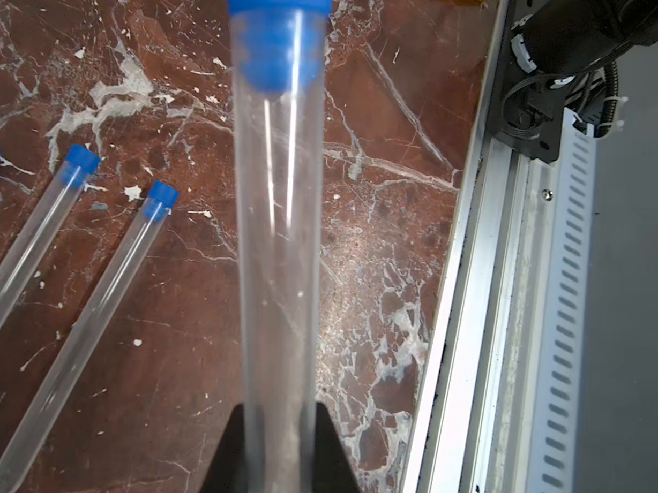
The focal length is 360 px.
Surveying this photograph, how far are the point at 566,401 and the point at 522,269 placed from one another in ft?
0.310

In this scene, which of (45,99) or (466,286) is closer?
(45,99)

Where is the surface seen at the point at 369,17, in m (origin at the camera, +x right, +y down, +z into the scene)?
(0.034, -0.186, 0.306)

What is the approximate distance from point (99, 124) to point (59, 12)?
0.261 feet

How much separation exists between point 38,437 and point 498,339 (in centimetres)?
29.7

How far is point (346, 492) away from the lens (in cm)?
6.5

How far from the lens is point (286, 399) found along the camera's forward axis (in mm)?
70

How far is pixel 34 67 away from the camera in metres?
0.194

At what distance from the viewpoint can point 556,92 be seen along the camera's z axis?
0.346 metres

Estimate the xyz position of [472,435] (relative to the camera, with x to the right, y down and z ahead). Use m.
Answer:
(0.095, 0.119, 0.271)

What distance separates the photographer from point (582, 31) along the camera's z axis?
0.290m

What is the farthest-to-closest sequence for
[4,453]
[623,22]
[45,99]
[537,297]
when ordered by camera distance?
[537,297], [623,22], [45,99], [4,453]

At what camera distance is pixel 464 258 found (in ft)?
0.975

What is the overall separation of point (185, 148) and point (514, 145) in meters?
0.274

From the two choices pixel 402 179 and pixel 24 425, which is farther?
pixel 402 179

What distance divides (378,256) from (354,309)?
0.131 ft

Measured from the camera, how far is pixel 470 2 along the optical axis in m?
0.359

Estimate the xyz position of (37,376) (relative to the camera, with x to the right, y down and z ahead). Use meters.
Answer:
(-0.152, 0.063, 0.173)

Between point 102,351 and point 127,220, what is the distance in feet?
0.231

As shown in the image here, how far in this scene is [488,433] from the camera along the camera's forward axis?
0.275 meters

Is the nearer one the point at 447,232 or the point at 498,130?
the point at 447,232

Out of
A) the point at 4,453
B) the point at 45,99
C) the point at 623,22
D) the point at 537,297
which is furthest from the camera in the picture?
the point at 537,297

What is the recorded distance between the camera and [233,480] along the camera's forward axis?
0.066 m
